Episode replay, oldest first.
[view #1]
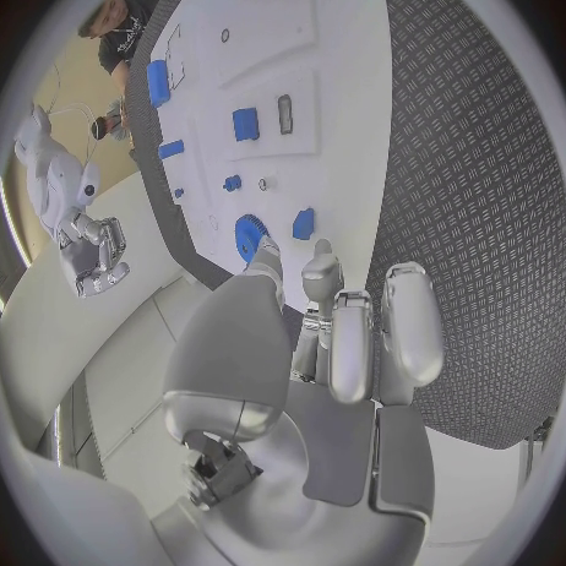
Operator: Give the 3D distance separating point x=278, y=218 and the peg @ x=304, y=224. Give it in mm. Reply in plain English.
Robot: ~42 mm
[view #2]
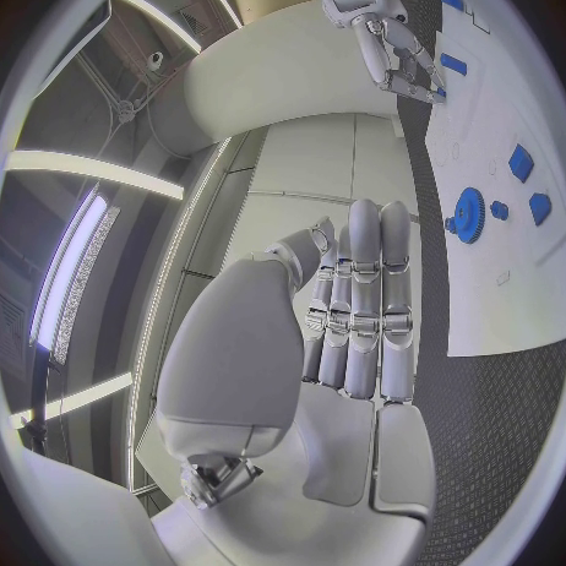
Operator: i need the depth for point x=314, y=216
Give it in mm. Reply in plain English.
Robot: Maybe 1082 mm.
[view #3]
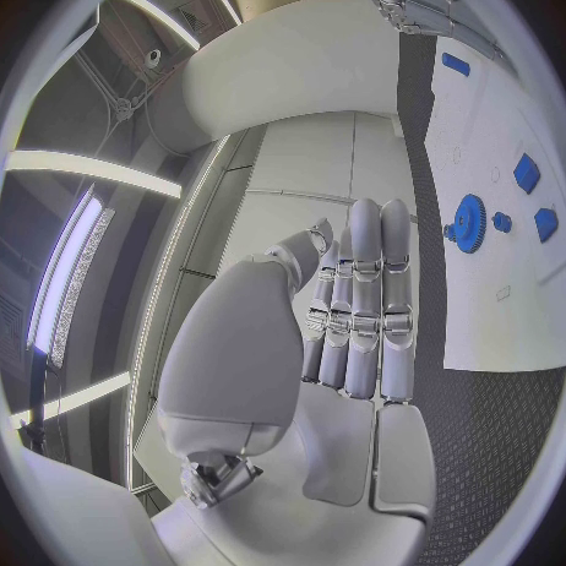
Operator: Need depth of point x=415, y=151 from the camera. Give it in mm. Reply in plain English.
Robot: Maybe 298 mm.
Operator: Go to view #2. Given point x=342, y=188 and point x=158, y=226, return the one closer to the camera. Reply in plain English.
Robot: The nearer one is point x=342, y=188.
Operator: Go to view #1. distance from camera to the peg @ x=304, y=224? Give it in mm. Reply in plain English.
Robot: Roughly 138 mm from the viewpoint.
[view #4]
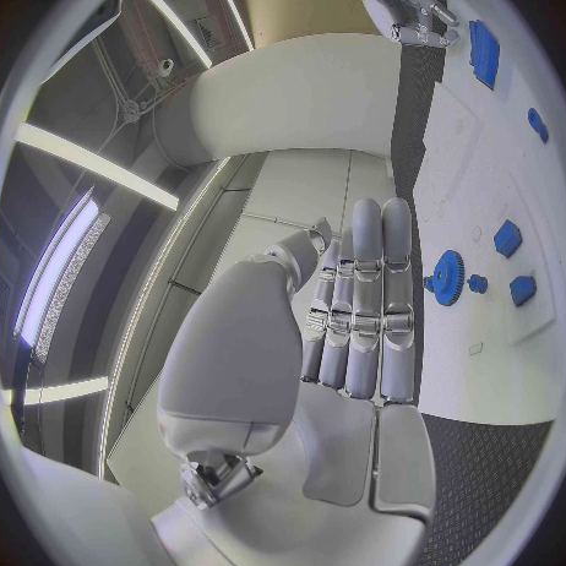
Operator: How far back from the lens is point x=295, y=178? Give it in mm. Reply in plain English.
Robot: Close to 1344 mm.
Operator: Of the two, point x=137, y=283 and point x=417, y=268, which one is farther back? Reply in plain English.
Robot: Probably point x=137, y=283.
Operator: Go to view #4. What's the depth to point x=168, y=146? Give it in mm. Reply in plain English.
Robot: Around 1305 mm.
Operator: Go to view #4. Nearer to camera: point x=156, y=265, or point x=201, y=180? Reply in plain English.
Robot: The closer one is point x=156, y=265.
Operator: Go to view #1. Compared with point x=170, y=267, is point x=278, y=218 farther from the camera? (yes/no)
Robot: no
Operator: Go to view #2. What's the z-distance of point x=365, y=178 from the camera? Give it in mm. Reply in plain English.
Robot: The camera is 1028 mm from point x=365, y=178.
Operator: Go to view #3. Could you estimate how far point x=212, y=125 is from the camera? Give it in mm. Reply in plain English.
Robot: Approximately 1237 mm.
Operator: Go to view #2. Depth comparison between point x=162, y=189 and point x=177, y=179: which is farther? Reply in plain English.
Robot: Point x=177, y=179 is deeper.
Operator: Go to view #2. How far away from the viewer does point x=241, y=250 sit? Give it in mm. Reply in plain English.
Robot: I'd estimate 1198 mm.
